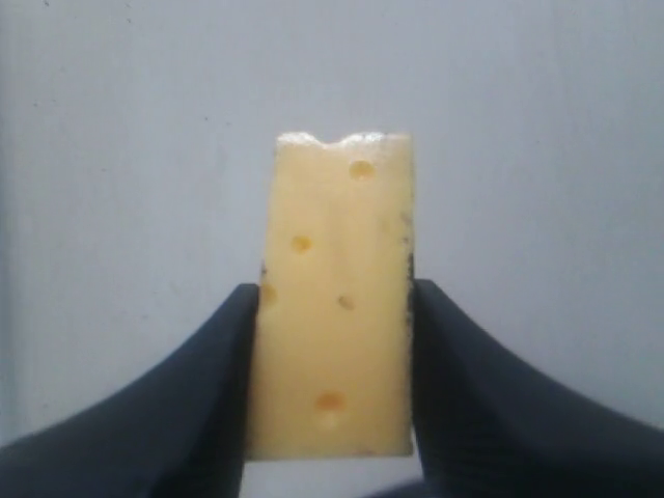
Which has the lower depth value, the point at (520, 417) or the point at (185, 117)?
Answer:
point at (520, 417)
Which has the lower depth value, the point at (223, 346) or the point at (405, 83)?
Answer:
point at (223, 346)
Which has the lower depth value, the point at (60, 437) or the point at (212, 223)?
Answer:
point at (60, 437)
